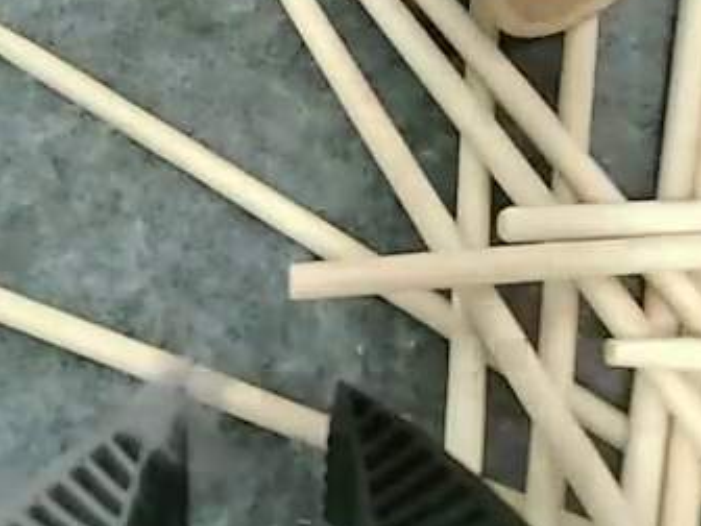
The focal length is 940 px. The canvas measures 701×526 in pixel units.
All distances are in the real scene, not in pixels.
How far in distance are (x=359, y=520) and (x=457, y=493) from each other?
0.012 metres

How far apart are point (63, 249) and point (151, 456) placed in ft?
0.191

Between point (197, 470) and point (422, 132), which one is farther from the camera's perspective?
point (422, 132)

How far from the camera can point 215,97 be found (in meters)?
0.172

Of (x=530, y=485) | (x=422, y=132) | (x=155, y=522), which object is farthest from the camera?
(x=422, y=132)

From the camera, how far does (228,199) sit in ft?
0.545

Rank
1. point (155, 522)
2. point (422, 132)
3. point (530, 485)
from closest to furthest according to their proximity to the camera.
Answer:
point (155, 522) → point (530, 485) → point (422, 132)

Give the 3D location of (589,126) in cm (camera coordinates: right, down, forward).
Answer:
(4.2, -2.4, 17.3)

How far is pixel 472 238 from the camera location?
16.5cm

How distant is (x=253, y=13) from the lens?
17.8 cm

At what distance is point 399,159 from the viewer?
0.549 feet

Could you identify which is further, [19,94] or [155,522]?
[19,94]

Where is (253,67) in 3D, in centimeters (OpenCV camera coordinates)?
(-1.8, -3.6, 17.4)

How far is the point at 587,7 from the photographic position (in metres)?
0.169

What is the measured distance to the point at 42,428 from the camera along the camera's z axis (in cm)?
15.2

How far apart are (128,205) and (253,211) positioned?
0.022 m

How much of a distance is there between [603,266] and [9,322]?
0.325 ft

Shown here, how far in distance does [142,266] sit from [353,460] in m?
0.062

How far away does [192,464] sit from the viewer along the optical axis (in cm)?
15.2

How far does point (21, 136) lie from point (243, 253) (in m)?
0.046

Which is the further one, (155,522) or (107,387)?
(107,387)

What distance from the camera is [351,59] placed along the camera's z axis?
17.2 centimetres

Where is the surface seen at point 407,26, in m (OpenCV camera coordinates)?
(0.010, -0.043, 0.175)
